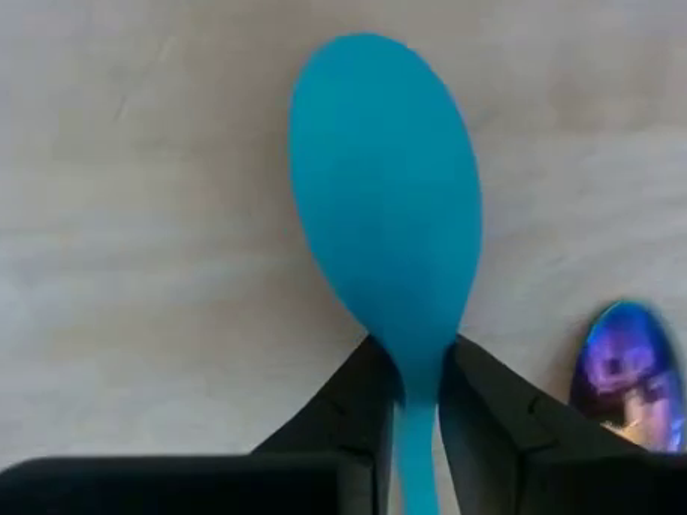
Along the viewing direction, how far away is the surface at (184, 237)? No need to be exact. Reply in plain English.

Somewhere near 9 cm.

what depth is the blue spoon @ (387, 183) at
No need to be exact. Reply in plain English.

Close to 9 cm.

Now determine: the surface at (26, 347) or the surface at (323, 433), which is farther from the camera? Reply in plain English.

The surface at (26, 347) is the more distant one.

